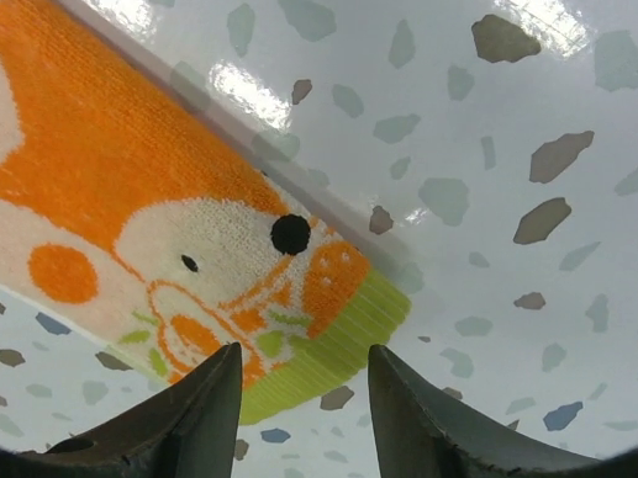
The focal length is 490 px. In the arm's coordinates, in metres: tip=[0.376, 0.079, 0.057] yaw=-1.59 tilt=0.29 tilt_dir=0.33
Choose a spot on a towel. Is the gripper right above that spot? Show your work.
Towel: at (58, 176)
Where the gripper would land: (315, 285)
Gap right in the image ≈ -0.095 m
Gap up in the image ≈ 0.036 m
Image right, in the arm's axes = (cos(yaw), sin(yaw)) = (cos(-1.59), sin(-1.59)) = (-0.019, -1.000)
Image up, in the arm's axes = (-sin(yaw), cos(yaw)) = (1.000, -0.019)
Move = gap right × image right + gap up × image up = -0.095 × (-0.019, -1.000) + 0.036 × (1.000, -0.019) = (0.038, 0.094) m
New position = tip + move = (0.376, 0.079) + (0.038, 0.094) = (0.414, 0.173) m
Length of the move = √(0.038² + 0.094²) = 0.101 m
Lined up (within 0.02 m)? 0.101 ≥ 0.02, so no
